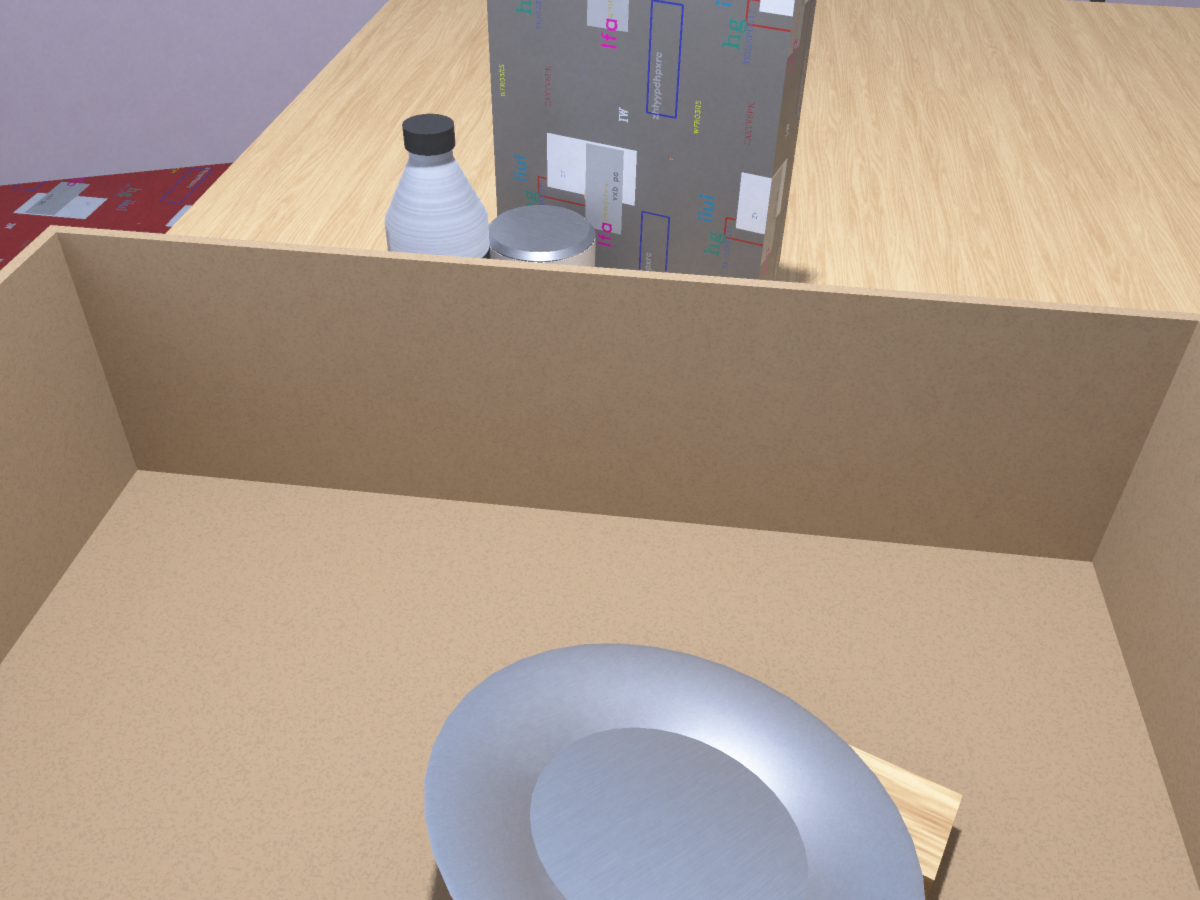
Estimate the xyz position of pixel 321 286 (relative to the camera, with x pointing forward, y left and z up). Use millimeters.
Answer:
(569, 149, 87)

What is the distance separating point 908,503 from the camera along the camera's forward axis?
0.61m

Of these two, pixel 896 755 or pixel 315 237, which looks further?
pixel 315 237

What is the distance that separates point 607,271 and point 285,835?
310 millimetres

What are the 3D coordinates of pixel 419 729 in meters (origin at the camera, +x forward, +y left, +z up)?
(0.527, 0.089, -0.138)

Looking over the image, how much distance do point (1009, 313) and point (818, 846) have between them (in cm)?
27.2

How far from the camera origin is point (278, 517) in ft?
2.11

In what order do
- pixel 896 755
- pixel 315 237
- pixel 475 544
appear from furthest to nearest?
pixel 315 237 > pixel 475 544 > pixel 896 755

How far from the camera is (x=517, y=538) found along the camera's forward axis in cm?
63.2

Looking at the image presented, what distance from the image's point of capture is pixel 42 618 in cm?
57.8

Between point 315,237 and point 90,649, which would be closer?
point 90,649

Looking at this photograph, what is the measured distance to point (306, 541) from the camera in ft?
2.06

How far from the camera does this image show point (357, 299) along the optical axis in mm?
571

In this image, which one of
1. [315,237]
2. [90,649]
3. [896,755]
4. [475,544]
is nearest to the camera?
[896,755]

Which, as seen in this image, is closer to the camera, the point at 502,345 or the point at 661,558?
the point at 502,345

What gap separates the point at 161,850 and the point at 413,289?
29.4 centimetres

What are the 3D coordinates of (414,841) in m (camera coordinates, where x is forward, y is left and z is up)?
(0.481, 0.084, -0.177)

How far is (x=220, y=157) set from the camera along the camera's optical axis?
279.1cm

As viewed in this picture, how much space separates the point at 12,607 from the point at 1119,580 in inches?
23.40

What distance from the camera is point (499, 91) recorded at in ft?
2.34

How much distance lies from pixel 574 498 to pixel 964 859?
11.36 inches

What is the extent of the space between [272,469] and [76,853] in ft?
0.83

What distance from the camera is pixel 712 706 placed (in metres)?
0.50
